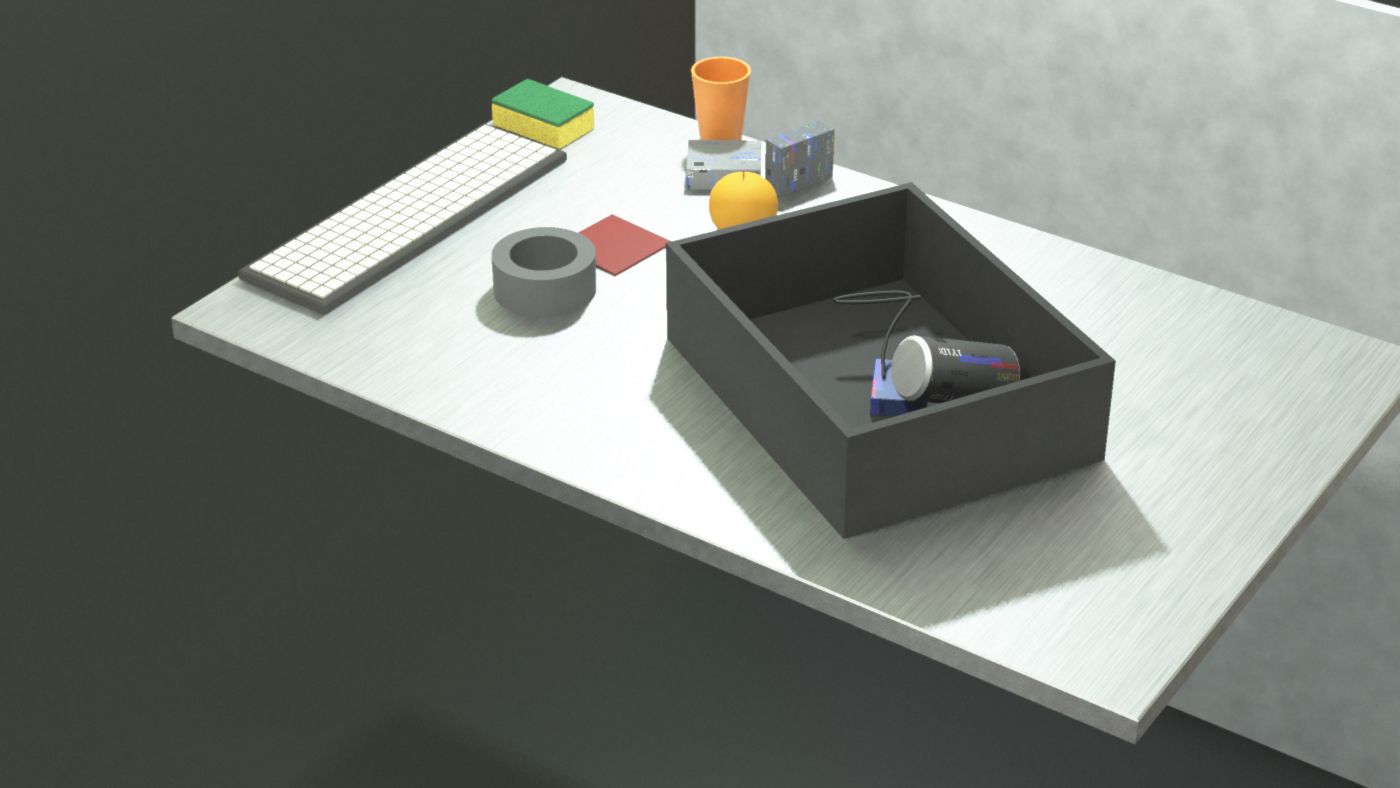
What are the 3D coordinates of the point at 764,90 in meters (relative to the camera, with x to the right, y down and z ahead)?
(0.090, -0.424, 3.415)

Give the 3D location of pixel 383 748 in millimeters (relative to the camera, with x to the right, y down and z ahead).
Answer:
(-446, 500, 3445)

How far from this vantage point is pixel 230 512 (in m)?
3.905

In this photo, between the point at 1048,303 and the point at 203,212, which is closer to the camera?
the point at 1048,303

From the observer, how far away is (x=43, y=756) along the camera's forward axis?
11.259 ft

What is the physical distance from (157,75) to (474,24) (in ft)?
2.294

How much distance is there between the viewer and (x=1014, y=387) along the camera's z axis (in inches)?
92.90

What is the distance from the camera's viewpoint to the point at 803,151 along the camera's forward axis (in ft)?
9.518

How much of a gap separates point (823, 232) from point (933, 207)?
0.122m

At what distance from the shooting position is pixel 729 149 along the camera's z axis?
2.952 metres

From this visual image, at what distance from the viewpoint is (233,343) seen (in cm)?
265.0

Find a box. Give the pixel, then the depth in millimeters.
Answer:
(799, 157), 2902 millimeters

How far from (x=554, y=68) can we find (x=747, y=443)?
2.846 meters

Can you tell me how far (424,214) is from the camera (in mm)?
2845

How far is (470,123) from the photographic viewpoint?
16.424ft

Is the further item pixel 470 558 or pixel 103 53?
pixel 103 53

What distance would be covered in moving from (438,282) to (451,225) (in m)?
0.108

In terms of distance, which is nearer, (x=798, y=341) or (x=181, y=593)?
(x=798, y=341)
